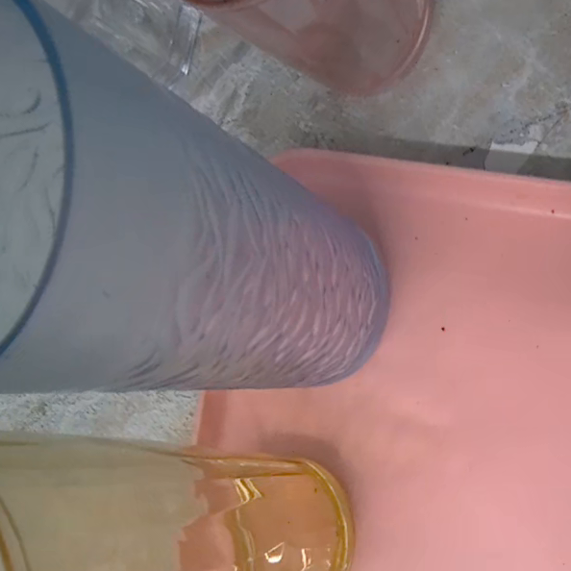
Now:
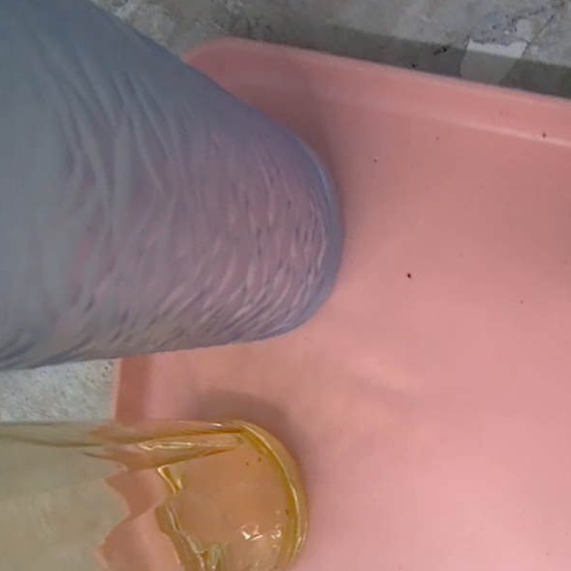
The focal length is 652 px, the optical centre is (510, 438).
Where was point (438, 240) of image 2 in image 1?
[467, 299]
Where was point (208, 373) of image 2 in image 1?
[272, 418]
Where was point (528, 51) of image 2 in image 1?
[538, 148]
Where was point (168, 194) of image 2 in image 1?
[261, 255]
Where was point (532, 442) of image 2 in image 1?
[548, 465]
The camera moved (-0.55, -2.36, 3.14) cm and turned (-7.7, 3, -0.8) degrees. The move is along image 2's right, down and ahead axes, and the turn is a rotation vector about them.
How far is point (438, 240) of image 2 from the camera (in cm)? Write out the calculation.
In image 1: (467, 299)
Lens distortion: small, but non-square pixels can throw off triangulation
Depth by eye ≈ 20.4 cm
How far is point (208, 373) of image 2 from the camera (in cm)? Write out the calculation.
In image 1: (272, 418)
Lens distortion: small
With the camera's turn undone = (272, 418) rotated by (7.7, -3, 0.8) degrees = (230, 324)
Shift in y = 324 - 373 = -49 px
Pixels from centre = 324 - 438 = -114 px
Depth = (focal length · move down - pixels from centre · move ahead) / shift = (652 · (-2.36) - (-114) · 3.14) / (-49) = (-1538.72 - (-357.96)) / (-49) = -1180.76 / (-49) = 24.1 cm
